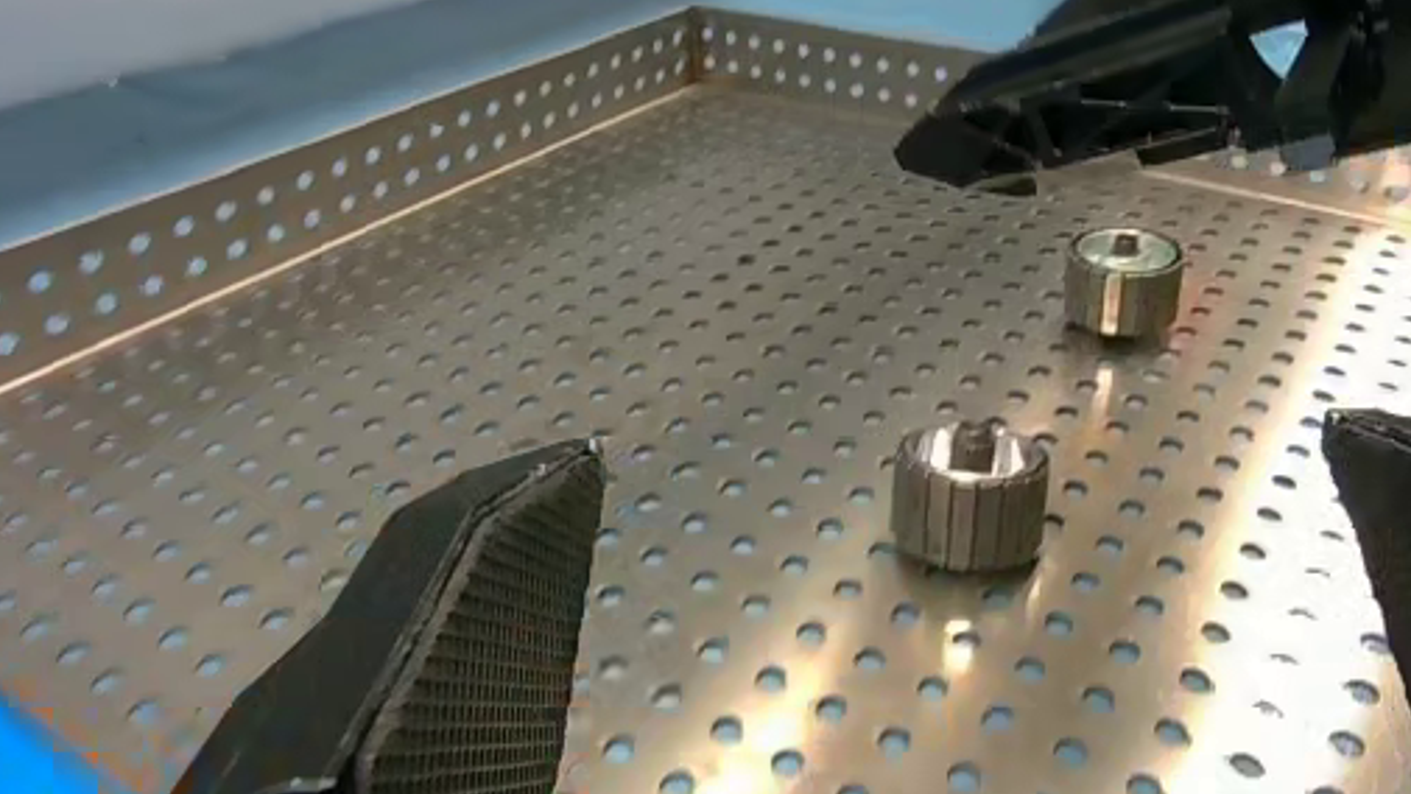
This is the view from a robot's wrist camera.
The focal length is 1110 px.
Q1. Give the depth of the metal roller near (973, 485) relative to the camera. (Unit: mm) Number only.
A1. 234

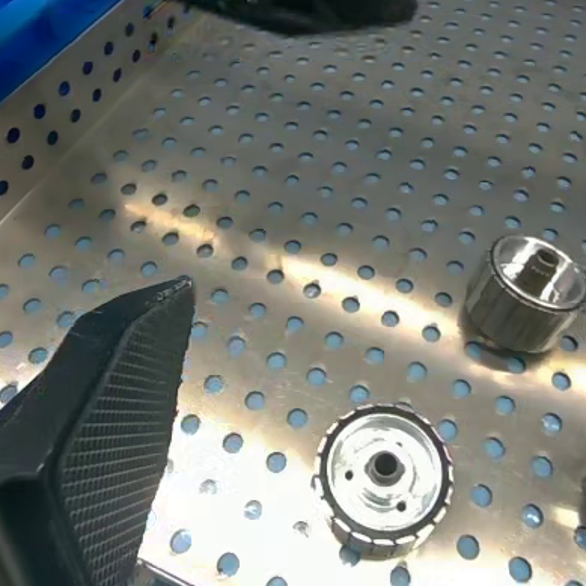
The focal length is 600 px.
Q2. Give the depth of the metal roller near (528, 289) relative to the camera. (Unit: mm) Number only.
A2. 202

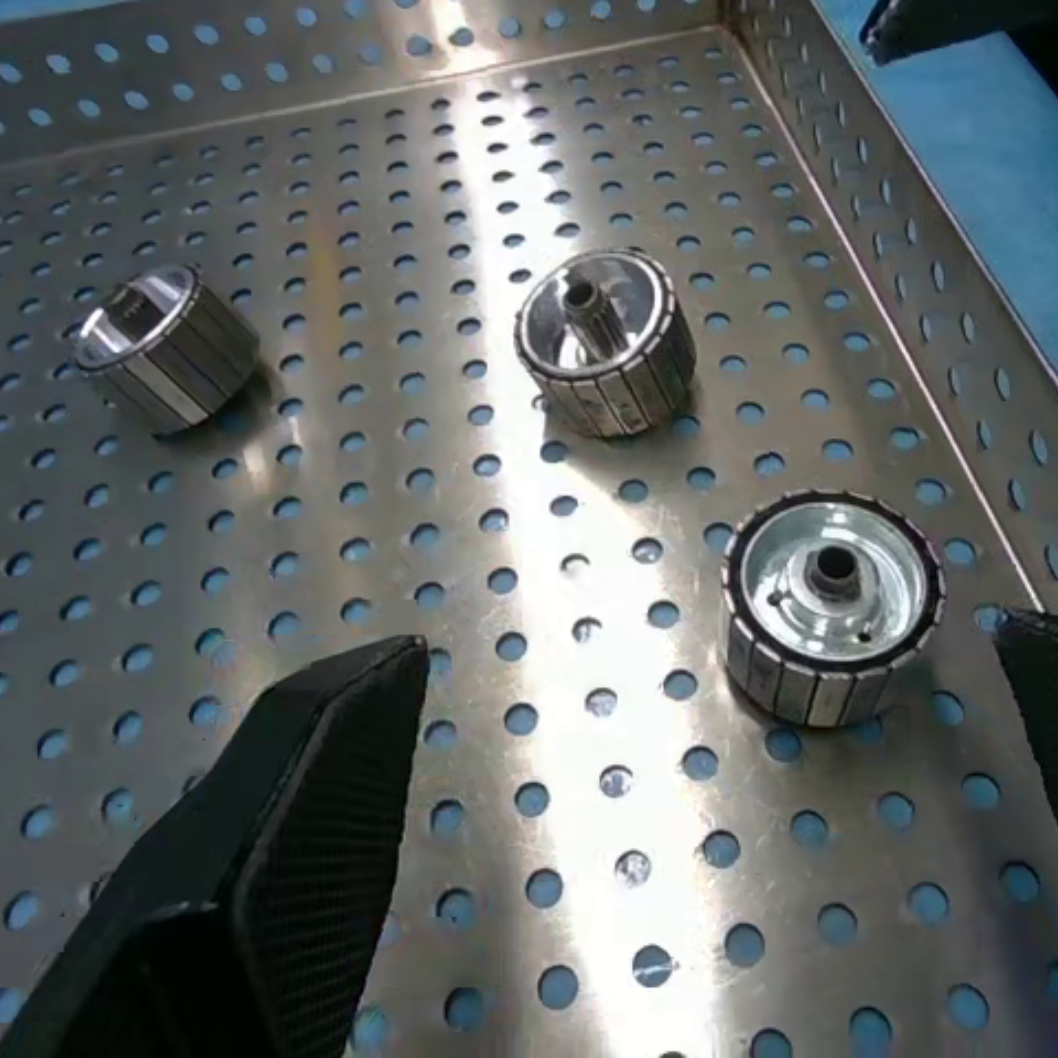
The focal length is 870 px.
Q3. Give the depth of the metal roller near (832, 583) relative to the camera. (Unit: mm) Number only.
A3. 142

